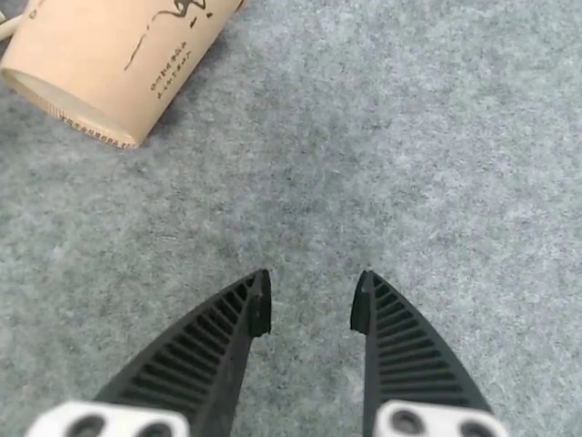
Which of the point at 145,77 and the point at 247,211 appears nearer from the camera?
the point at 145,77

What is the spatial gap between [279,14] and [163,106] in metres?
0.093

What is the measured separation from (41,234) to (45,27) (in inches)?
3.17

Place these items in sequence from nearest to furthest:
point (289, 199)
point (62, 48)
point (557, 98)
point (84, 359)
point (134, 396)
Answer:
1. point (134, 396)
2. point (62, 48)
3. point (84, 359)
4. point (289, 199)
5. point (557, 98)

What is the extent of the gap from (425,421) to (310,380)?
9.0 cm

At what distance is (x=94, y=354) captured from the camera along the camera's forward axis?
156 millimetres

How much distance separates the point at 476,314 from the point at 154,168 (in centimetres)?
15.3

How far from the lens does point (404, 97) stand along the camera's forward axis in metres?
0.207

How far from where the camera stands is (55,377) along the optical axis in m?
0.152

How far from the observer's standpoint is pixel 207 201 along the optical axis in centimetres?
18.0

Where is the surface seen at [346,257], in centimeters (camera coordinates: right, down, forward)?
(2.0, 1.6, 17.7)

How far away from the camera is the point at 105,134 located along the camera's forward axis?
181 mm

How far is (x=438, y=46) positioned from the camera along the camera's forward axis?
220 mm

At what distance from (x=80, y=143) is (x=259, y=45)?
0.099 metres

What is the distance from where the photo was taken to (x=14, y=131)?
0.183 m

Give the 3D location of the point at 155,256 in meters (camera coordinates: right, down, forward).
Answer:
(-0.060, 0.015, 0.170)

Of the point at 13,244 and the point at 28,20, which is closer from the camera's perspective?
the point at 28,20

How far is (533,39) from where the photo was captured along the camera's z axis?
0.750 feet

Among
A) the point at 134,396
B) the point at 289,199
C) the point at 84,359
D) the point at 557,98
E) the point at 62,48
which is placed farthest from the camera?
the point at 557,98

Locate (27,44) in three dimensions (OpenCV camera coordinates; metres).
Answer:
(-0.089, -0.058, 0.134)

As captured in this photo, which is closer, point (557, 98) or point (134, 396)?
point (134, 396)

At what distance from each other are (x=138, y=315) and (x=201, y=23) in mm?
118

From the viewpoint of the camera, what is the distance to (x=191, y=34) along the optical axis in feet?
0.525
